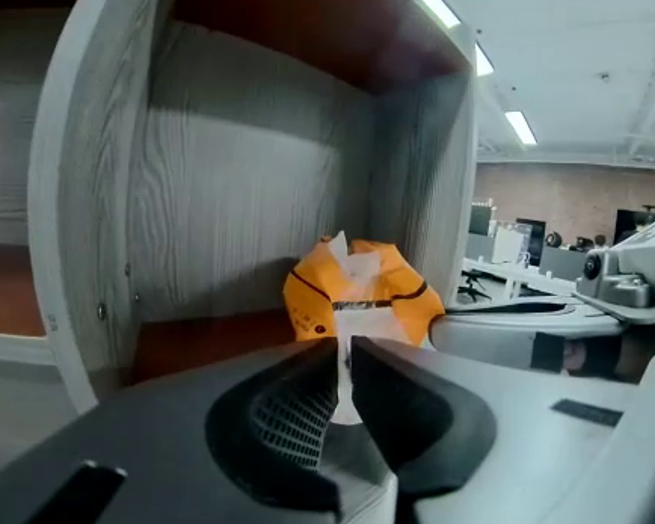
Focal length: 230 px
which nearer the point at (545,215) or the point at (172,129): the point at (172,129)
the point at (495,98) camera range: 200 cm
estimated depth of the point at (328,171): 24 cm
farther from viewpoint the point at (531,58) vs the point at (396,95): the point at (531,58)
